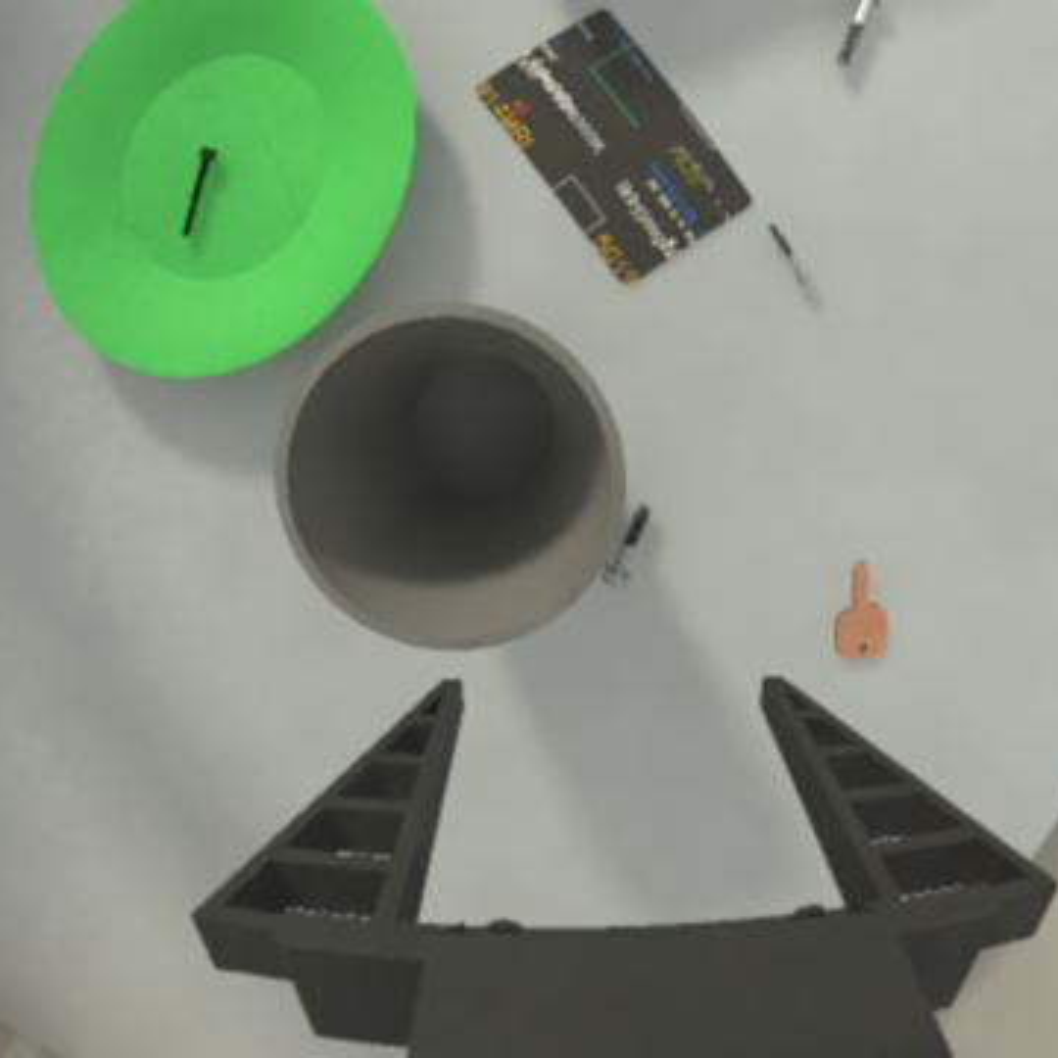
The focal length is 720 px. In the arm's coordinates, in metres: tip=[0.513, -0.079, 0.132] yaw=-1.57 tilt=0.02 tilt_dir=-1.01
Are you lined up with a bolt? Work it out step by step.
Bolt: at (627, 548)
Going straight down, the gripper lands at: (590, 548)
Gap right in the picture: about 0.012 m
Gap up in the picture: about 0.003 m
Picture right, in the arm's axes = (cos(yaw), sin(yaw)) = (cos(-1.57), sin(-1.57)) = (0.001, -1.000)
Picture up, in the arm's axes = (-sin(yaw), cos(yaw)) = (1.000, 0.001)
Move = gap right * picture right + gap up * picture up = 0.012 * (0.001, -1.000) + 0.003 * (1.000, 0.001) = (0.003, -0.012) m
Target = tip + move = (0.513, -0.079) + (0.003, -0.012) = (0.516, -0.091) m
Distance to move = sqrt(0.003^2 + (-0.012)^2) = 0.012 m
Lined up (within 0.02 m)? 0.012 < 0.02, so yes
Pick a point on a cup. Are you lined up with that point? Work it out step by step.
Cup: at (451, 477)
Going straight down, the gripper lands at: (590, 548)
Gap right in the picture: about -0.047 m
Gap up in the picture: about 0.027 m
Picture right, in the arm's axes = (cos(yaw), sin(yaw)) = (cos(-1.57), sin(-1.57)) = (0.001, -1.000)
Picture up, in the arm's axes = (-sin(yaw), cos(yaw)) = (1.000, 0.001)
Move = gap right * picture right + gap up * picture up = -0.047 * (0.001, -1.000) + 0.027 * (1.000, 0.001) = (0.027, 0.047) m
Target = tip + move = (0.513, -0.079) + (0.027, 0.047) = (0.540, -0.032) m
Distance to move = sqrt(0.027^2 + 0.047^2) = 0.054 m
Lined up (within 0.02 m)? 0.054 >= 0.02, so no
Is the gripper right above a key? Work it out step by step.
Key: at (859, 621)
Going straight down, the gripper lands at: (590, 548)
Gap right in the picture: about 0.103 m
Gap up in the picture: about -0.029 m
Picture right, in the arm's axes = (cos(yaw), sin(yaw)) = (cos(-1.57), sin(-1.57)) = (0.001, -1.000)
Picture up, in the arm's axes = (-sin(yaw), cos(yaw)) = (1.000, 0.001)
Move = gap right * picture right + gap up * picture up = 0.103 * (0.001, -1.000) + (-0.029) * (1.000, 0.001) = (-0.029, -0.103) m
Target = tip + move = (0.513, -0.079) + (-0.029, -0.103) = (0.484, -0.182) m
Distance to move = sqrt((-0.029)^2 + (-0.103)^2) = 0.107 m
Lined up (within 0.02 m)? 0.107 >= 0.02, so no
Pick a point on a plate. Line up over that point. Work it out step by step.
Plate: at (265, 189)
Going straight down, the gripper lands at: (590, 548)
Gap right in the picture: about -0.109 m
Gap up in the picture: about 0.128 m
Picture right, in the arm's axes = (cos(yaw), sin(yaw)) = (cos(-1.57), sin(-1.57)) = (0.001, -1.000)
Picture up, in the arm's axes = (-sin(yaw), cos(yaw)) = (1.000, 0.001)
Move = gap right * picture right + gap up * picture up = -0.109 * (0.001, -1.000) + 0.128 * (1.000, 0.001) = (0.128, 0.109) m
Target = tip + move = (0.513, -0.079) + (0.128, 0.109) = (0.641, 0.030) m
Distance to move = sqrt(0.128^2 + 0.109^2) = 0.168 m
Lined up before moving (within 0.02 m)? 0.168 >= 0.02, so no
